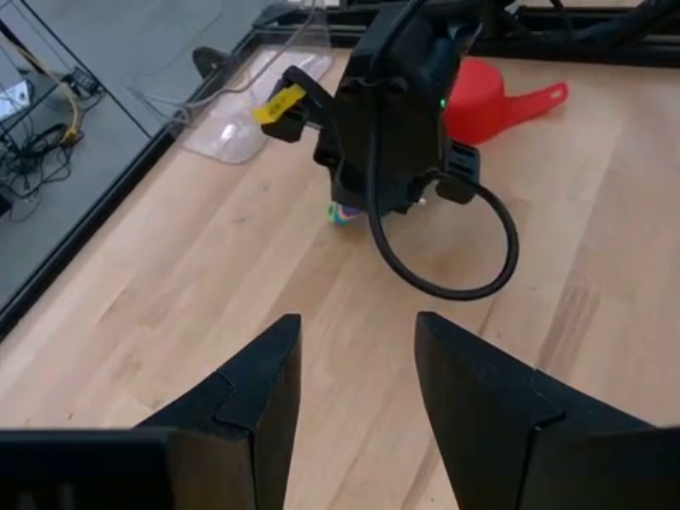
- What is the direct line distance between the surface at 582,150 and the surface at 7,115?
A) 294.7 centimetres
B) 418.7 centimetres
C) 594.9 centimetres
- A
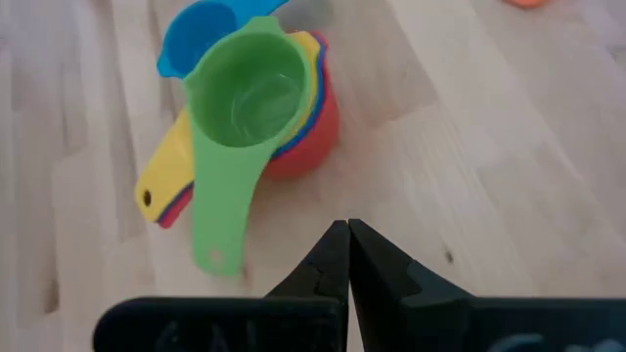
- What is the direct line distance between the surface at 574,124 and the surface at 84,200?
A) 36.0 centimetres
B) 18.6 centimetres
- A
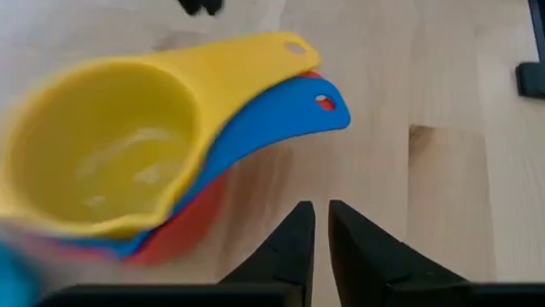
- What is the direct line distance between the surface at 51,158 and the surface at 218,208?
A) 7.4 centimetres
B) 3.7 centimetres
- A
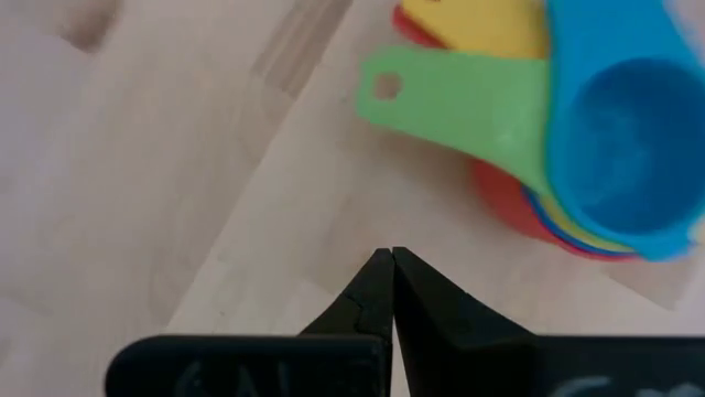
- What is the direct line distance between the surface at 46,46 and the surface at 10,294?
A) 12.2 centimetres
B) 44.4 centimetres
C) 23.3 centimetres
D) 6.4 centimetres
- A
